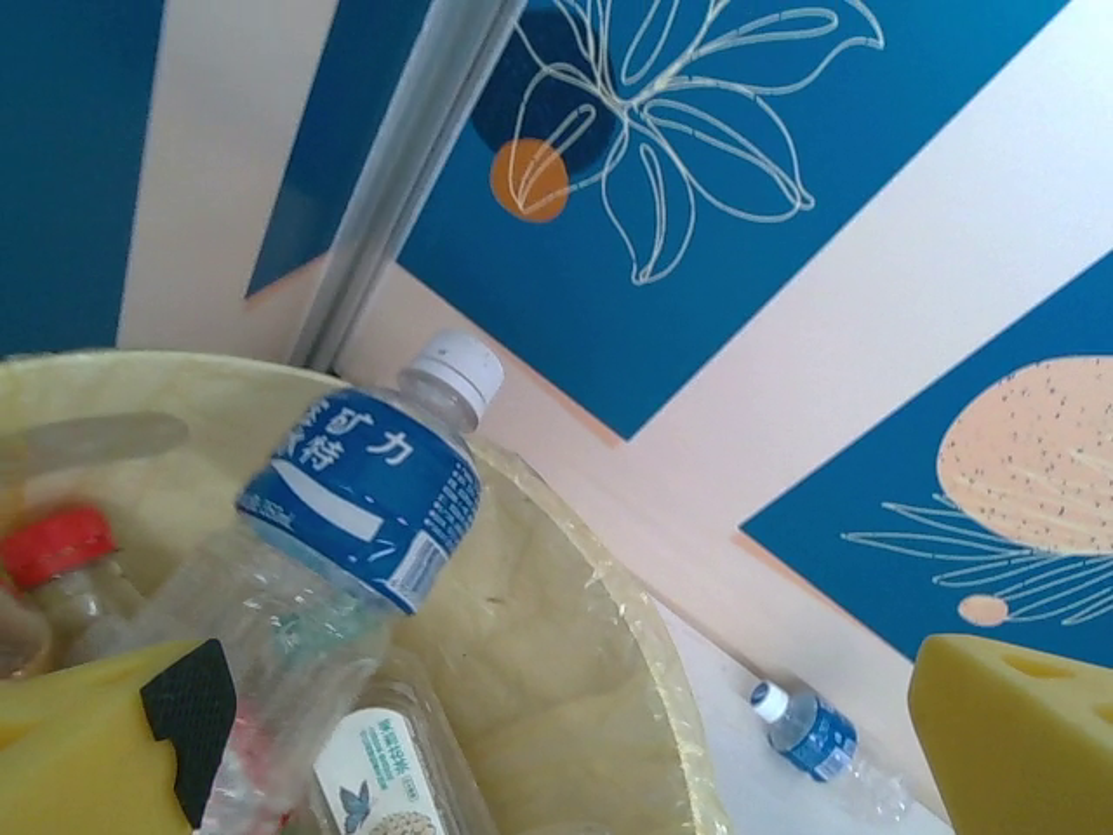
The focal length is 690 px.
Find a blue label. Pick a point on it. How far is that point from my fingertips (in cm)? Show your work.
Where the fingertips would meet: at (568, 671), depth ≈ 9.4 cm
Blue label: at (366, 486), depth ≈ 18.2 cm
Forward = object depth − fingertip depth = 18.2 − 9.4 = 8.8 cm
Right of the fingertips ≈ -5.2 cm
Down from the fingertips ≈ -1.6 cm
Total distance = √(forward² + right² + down²) = √(8.8² + (-5.2)² + (-1.6)²) = 10.3 cm
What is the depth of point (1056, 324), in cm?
42.7
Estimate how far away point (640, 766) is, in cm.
22.9
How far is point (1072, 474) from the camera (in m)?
0.474
